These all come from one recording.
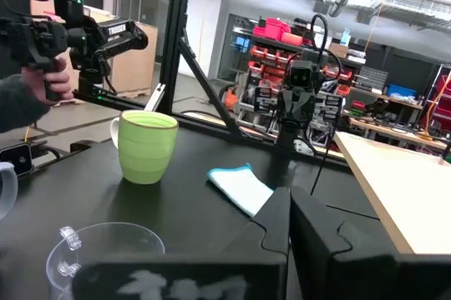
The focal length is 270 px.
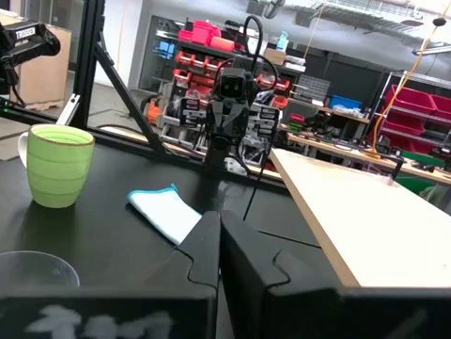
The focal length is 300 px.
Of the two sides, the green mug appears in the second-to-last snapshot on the left.
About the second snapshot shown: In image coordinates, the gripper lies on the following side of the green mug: right.
